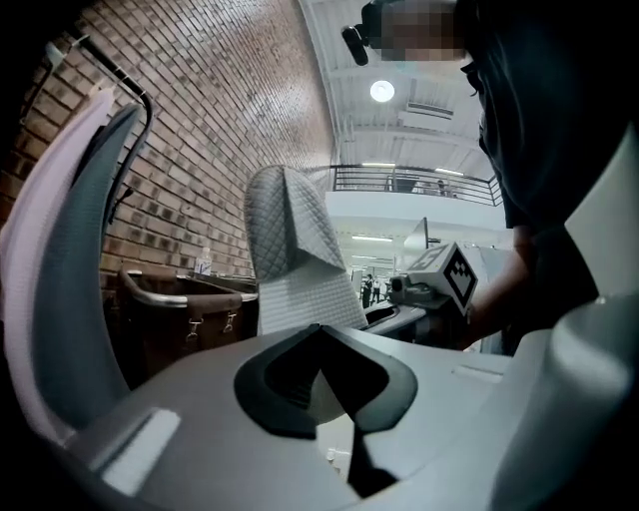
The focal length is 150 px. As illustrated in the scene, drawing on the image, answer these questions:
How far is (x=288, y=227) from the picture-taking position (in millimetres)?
146

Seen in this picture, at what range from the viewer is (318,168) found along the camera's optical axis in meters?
2.50

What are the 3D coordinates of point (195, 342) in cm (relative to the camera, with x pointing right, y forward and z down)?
(-27.7, 25.0, 20.0)

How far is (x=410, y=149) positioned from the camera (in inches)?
145.81

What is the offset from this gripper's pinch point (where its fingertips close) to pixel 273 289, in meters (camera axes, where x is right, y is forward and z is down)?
(-0.050, 0.022, -0.020)

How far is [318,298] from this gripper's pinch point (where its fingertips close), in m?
0.03

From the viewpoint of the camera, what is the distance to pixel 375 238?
425.7 cm

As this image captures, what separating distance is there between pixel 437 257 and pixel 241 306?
0.47 m

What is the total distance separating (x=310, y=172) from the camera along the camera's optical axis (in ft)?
7.05

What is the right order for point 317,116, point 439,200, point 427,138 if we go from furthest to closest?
point 427,138 > point 439,200 > point 317,116

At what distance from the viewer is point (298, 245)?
139 millimetres

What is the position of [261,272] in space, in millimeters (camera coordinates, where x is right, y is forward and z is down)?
(-54, 135, 18)

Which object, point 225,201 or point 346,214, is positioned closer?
point 225,201

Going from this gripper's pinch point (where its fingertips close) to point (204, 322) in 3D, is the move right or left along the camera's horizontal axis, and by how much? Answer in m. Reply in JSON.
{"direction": "left", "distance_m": 0.263}

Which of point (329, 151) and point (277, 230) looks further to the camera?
point (329, 151)

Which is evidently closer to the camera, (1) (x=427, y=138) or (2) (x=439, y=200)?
(2) (x=439, y=200)

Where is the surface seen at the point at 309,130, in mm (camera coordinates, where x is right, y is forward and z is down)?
(-156, 1920, -1886)

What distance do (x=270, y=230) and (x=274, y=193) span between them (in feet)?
0.15

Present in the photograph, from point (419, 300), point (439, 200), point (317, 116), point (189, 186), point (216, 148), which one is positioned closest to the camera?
point (419, 300)

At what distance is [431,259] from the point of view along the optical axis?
16.5 cm

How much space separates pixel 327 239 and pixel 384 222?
334.6 centimetres

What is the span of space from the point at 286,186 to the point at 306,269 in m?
0.10

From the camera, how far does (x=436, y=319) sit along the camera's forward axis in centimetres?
13.2

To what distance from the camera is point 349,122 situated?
351.3cm

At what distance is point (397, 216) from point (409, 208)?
33.5cm

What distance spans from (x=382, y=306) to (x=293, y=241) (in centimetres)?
15.2

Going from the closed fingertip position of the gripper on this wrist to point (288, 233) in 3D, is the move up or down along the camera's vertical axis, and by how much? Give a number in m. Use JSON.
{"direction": "up", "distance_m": 0.074}
